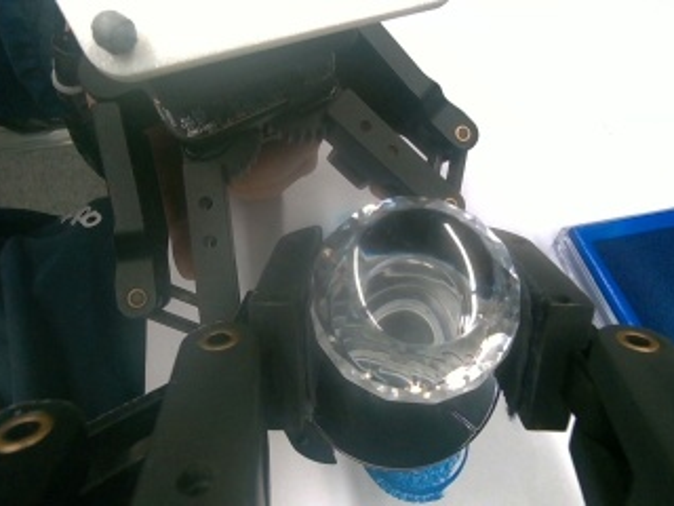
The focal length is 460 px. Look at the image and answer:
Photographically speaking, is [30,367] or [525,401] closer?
[525,401]

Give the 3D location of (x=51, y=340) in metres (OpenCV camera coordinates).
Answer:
(-0.140, 0.043, 0.232)

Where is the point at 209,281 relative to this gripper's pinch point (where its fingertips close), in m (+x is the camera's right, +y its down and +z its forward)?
(-0.049, 0.001, 0.011)

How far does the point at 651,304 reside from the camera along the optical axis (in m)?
0.186

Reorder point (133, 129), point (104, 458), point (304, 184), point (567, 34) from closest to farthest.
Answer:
point (104, 458)
point (133, 129)
point (304, 184)
point (567, 34)

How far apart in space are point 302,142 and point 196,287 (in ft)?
0.203

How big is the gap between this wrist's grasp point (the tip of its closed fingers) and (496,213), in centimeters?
14.0

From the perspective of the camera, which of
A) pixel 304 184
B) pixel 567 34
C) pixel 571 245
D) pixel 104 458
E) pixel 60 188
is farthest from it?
pixel 60 188

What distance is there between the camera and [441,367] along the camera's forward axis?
0.073 m

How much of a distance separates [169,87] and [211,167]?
0.071 ft

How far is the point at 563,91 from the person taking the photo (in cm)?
28.3

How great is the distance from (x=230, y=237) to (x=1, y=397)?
177 mm

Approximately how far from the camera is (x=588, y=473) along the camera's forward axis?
0.066 m

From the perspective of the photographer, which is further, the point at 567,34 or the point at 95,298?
the point at 567,34

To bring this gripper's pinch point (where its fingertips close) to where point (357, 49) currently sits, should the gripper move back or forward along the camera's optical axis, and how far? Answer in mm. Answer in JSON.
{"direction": "forward", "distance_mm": 18}

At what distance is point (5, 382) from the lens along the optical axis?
225 millimetres

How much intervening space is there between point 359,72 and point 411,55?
0.635 feet

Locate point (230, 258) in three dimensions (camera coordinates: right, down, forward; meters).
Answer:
(-0.028, 0.001, 0.123)

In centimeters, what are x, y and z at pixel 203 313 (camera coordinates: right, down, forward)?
(-3.5, 1.6, 12.3)

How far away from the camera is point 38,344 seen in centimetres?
22.9

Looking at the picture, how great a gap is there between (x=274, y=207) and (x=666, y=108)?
0.823ft

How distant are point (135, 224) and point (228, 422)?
76 millimetres

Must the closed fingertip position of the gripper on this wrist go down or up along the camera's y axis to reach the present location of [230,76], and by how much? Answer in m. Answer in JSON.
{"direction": "up", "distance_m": 0.050}

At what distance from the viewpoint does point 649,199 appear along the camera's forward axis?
0.770ft

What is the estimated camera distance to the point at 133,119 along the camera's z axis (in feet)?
0.394

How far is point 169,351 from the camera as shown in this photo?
0.198 meters

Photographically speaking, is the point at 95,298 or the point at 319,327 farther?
the point at 95,298
